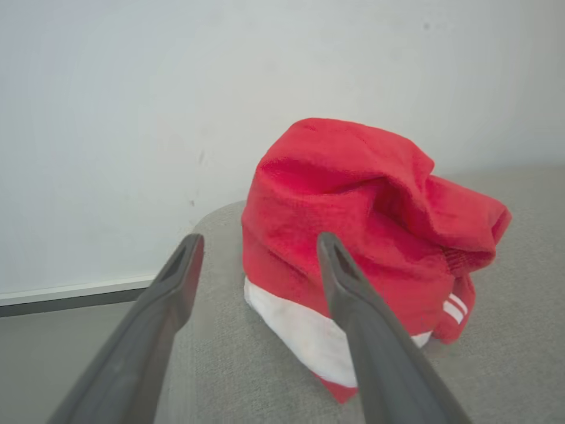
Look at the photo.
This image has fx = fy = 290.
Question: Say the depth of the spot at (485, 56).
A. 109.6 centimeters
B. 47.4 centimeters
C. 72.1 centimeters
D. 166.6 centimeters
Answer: B

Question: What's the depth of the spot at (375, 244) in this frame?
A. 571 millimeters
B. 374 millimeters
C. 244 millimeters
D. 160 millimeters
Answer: D

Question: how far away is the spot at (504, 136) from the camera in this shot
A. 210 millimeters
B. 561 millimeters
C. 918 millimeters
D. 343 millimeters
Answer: B

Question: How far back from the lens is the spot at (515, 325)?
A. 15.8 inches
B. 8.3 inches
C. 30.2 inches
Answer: B

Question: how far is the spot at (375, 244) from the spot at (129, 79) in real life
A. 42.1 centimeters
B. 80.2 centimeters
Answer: A

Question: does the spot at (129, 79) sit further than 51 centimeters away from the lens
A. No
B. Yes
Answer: A

